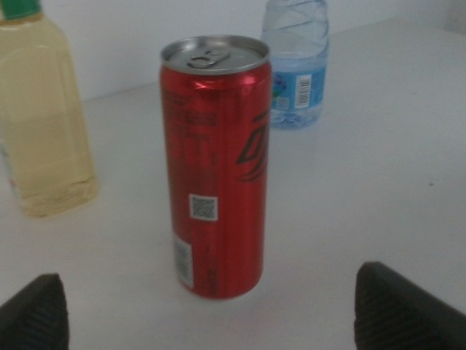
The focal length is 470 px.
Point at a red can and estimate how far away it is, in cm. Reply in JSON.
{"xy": [215, 70], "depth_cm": 21.1}
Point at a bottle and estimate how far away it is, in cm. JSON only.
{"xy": [20, 49], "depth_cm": 30.9}
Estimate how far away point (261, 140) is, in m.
0.240
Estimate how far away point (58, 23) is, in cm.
52.3
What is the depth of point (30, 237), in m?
0.367
